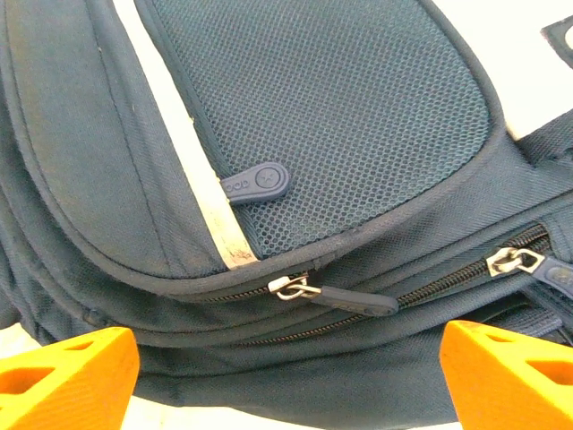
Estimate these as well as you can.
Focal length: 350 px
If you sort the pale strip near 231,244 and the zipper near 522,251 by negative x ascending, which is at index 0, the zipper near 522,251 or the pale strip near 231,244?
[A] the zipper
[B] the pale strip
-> [A] the zipper
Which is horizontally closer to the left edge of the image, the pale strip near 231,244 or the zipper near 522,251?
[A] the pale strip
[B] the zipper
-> [A] the pale strip
